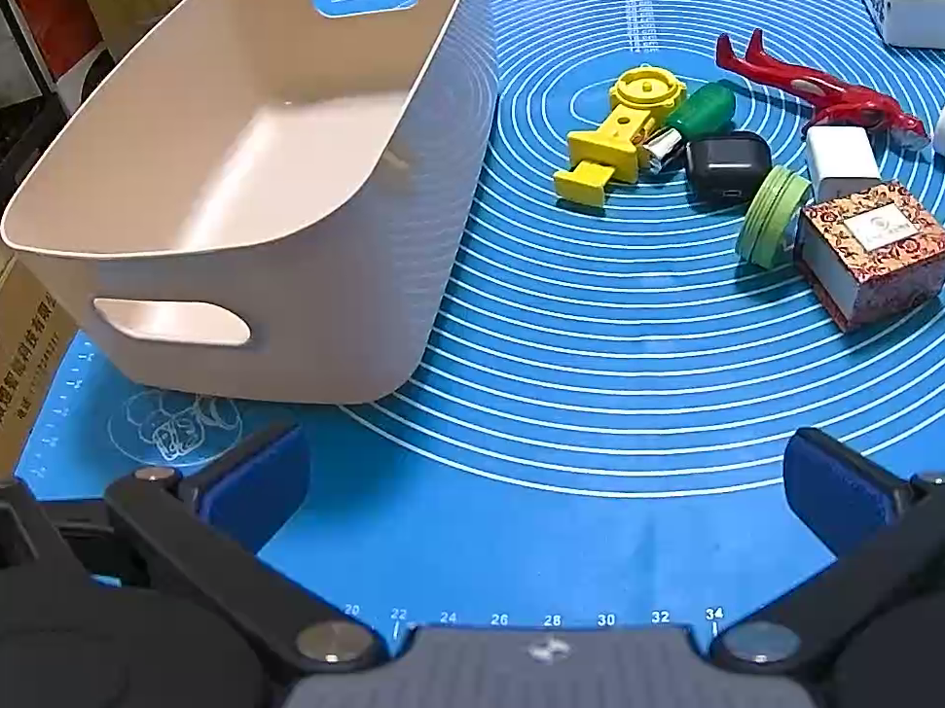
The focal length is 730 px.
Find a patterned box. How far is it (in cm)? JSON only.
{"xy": [876, 250], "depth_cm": 30.5}
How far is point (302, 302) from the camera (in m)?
0.258
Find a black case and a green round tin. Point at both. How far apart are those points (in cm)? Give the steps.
Black case: pixel (726, 166), depth ≈ 37.7 cm
Green round tin: pixel (771, 214), depth ≈ 32.2 cm
Offset in the image plane ≈ 3.0 cm
Depth offset = 37.7 - 32.2 = 5.5 cm
Total distance = √(offset in the image plane² + depth offset²) = √(3.0² + 5.5²) = 6.3 cm
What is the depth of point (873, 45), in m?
0.493
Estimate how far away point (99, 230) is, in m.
0.340
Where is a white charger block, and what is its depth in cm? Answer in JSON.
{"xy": [839, 160], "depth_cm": 37.0}
